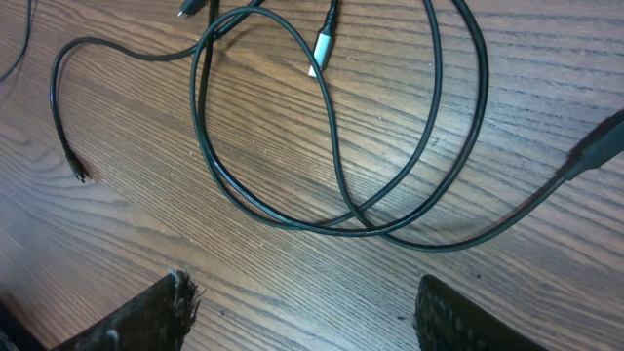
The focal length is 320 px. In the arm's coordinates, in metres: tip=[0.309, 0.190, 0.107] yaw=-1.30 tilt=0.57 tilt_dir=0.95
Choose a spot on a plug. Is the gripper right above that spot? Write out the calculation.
Plug: at (601, 145)
Where the gripper would land: (374, 232)
Gap right in the image ≈ 0.110 m
Gap up in the image ≈ 0.050 m
Image right, in the arm's axes = (cos(yaw), sin(yaw)) = (cos(-1.30), sin(-1.30)) = (0.267, -0.964)
Image up, in the arm's axes = (-sin(yaw), cos(yaw)) = (0.964, 0.267)
Move = gap right * image right + gap up * image up = 0.110 * (0.267, -0.964) + 0.050 * (0.964, 0.267) = (0.078, -0.093) m
Goal = tip + move = (0.309, 0.190) + (0.078, -0.093) = (0.387, 0.097) m
Length of the move = sqrt(0.078^2 + (-0.093)^2) = 0.121 m
Lined up (within 0.02 m)? 0.121 >= 0.02, so no
